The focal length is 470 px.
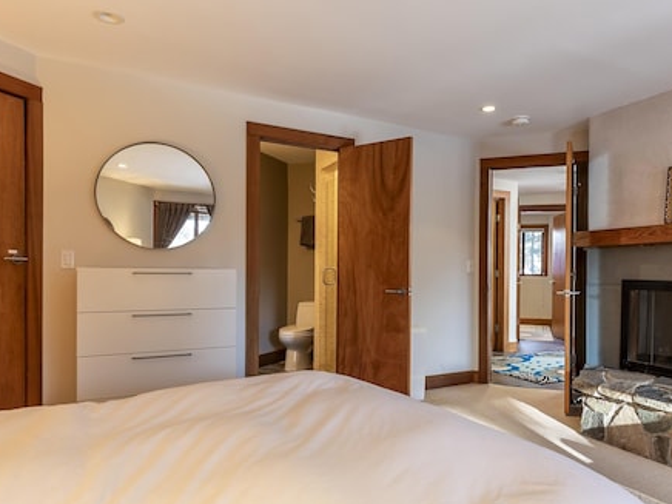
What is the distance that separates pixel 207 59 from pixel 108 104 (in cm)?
70

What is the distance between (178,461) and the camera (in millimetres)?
984

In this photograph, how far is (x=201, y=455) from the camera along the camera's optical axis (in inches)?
39.3

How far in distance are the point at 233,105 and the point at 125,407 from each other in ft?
8.14

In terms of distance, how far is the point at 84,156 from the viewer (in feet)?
9.97

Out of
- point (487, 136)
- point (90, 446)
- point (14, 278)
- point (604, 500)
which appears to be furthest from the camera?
point (487, 136)

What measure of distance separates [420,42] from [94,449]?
229 cm

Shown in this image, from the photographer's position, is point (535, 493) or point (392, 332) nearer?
point (535, 493)

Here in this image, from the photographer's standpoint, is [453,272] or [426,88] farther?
[453,272]

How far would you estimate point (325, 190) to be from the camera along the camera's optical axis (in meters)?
4.59

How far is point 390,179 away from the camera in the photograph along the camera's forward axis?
3.43m

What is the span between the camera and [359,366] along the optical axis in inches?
140

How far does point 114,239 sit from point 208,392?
6.32 feet

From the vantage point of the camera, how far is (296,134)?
362 centimetres

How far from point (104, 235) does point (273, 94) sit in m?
1.41

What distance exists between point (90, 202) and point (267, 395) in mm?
2124

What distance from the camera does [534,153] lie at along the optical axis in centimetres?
399

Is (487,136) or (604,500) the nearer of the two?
(604,500)

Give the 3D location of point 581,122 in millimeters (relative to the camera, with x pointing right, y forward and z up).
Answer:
(1970, 3621, 1036)

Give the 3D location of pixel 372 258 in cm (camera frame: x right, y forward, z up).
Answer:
(28, 354, -5)

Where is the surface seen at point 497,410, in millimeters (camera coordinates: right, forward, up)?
(1198, 3343, -1177)

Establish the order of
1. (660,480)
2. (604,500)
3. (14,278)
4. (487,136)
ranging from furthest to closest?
(487,136) → (14,278) → (660,480) → (604,500)

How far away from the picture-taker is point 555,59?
258 cm
